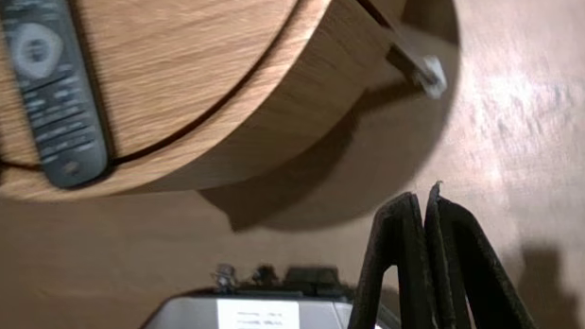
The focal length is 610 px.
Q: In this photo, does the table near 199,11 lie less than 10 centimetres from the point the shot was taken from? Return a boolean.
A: False
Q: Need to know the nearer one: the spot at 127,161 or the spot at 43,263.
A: The spot at 127,161.
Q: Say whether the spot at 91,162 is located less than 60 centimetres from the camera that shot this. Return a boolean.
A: True
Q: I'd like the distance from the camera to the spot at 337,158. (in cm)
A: Roughly 89.8 centimetres from the viewpoint.
